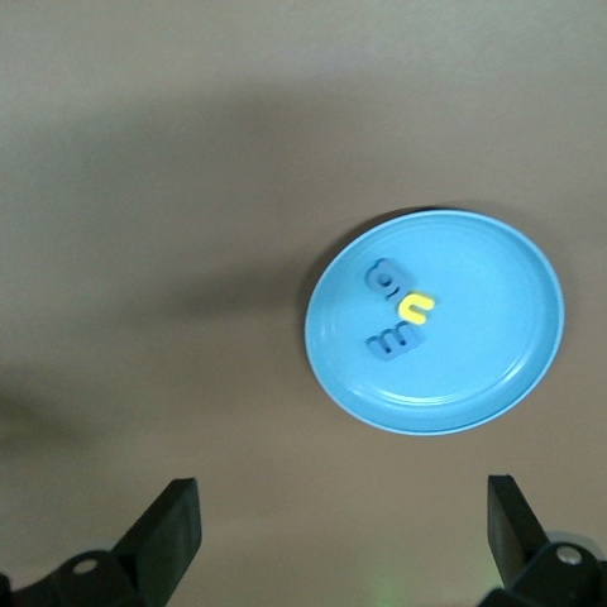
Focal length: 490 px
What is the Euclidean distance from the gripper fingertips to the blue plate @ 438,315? approx. 240 mm
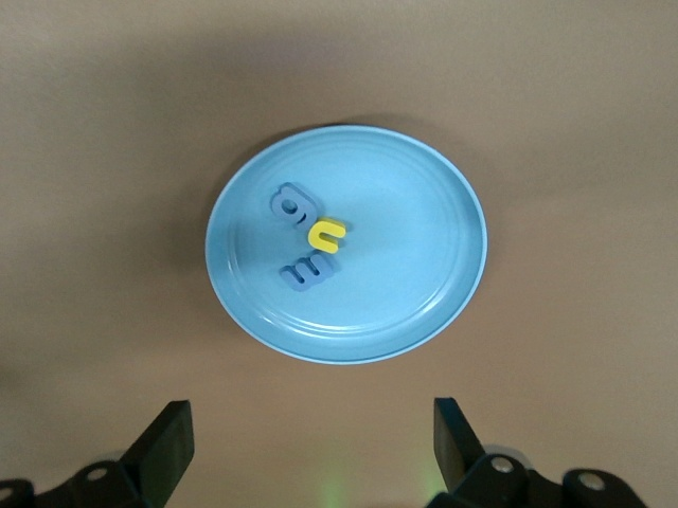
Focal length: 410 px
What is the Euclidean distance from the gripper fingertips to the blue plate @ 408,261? approx. 172 mm
